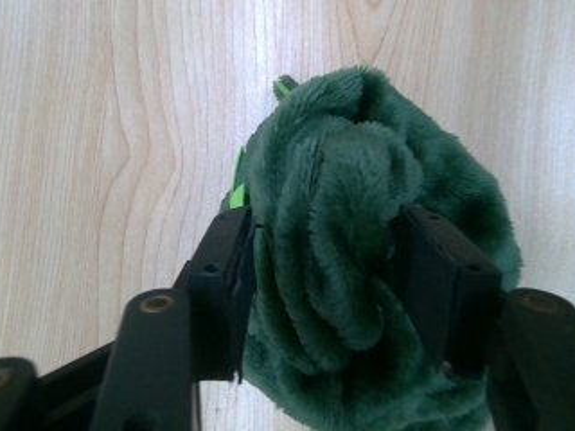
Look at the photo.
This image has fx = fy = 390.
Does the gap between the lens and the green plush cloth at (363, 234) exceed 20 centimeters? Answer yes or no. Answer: No.
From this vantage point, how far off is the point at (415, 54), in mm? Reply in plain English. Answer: Seen from the camera, the point at (415, 54) lies at a depth of 186 millimeters.
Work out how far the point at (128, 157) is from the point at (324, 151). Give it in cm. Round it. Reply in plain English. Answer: The 3D distance between the point at (128, 157) and the point at (324, 151) comes to 14 centimeters.
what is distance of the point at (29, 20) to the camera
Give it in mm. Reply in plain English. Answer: The z-distance from the camera to the point at (29, 20) is 201 millimeters.
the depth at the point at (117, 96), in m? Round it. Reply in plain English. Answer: The depth of the point at (117, 96) is 0.20 meters.
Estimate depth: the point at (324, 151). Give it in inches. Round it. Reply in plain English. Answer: The point at (324, 151) has a depth from the camera of 4 inches.
